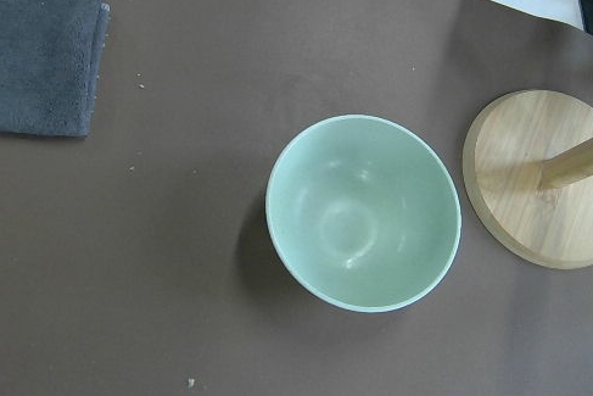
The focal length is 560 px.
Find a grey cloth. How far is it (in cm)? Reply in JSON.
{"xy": [15, 48], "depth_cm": 43.2}
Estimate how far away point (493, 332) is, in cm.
42.0
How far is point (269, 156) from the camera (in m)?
0.440
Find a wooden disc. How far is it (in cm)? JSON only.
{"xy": [569, 227], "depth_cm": 44.3}
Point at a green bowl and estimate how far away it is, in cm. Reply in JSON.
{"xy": [363, 204], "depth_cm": 42.4}
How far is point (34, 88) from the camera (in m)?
0.422
